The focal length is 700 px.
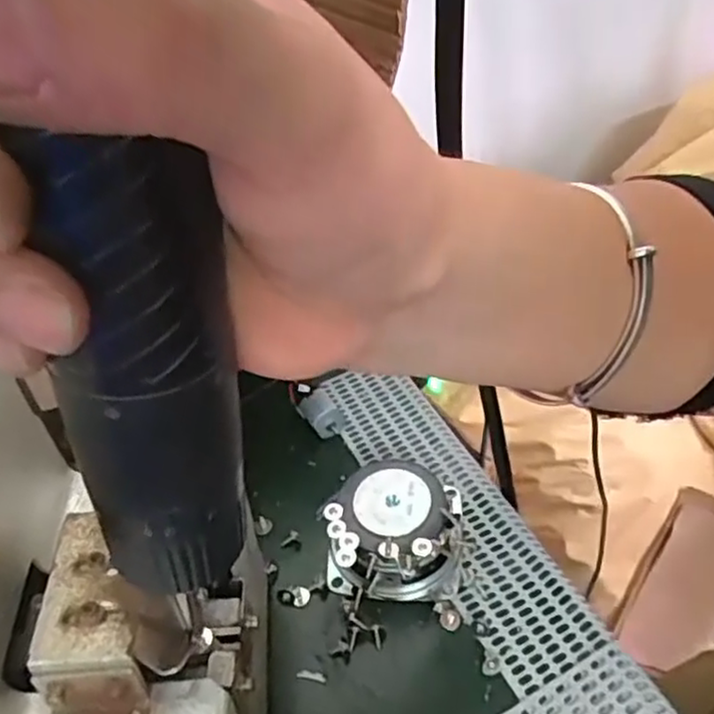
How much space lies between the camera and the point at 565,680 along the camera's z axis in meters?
0.26

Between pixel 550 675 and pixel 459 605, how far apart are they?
1.61 inches

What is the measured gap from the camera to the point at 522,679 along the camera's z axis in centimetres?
25.7

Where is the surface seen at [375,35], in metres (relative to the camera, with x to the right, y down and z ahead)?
(0.011, -0.196, 0.430)

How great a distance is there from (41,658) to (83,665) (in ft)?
0.03

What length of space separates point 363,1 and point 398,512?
31.5cm

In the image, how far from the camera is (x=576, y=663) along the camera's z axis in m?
0.26

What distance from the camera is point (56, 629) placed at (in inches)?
6.88

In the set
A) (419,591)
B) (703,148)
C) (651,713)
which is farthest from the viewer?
(703,148)

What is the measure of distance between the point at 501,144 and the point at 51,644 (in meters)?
1.31

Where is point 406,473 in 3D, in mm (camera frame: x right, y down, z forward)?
(21, 48, 289)

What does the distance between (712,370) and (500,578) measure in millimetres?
121

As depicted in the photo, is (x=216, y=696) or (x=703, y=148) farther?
(x=703, y=148)

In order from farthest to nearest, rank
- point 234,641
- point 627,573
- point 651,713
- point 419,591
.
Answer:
1. point 627,573
2. point 419,591
3. point 651,713
4. point 234,641

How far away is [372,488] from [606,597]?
0.74 meters

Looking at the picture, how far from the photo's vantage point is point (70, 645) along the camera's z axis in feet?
0.56

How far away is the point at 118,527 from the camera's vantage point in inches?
6.67

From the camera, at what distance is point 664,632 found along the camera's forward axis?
0.89m

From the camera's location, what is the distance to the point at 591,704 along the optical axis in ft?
0.81

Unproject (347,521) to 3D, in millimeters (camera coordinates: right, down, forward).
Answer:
(-4, 65, 279)

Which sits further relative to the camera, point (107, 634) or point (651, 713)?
point (651, 713)

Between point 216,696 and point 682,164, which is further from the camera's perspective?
point 682,164

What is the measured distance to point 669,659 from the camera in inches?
35.73
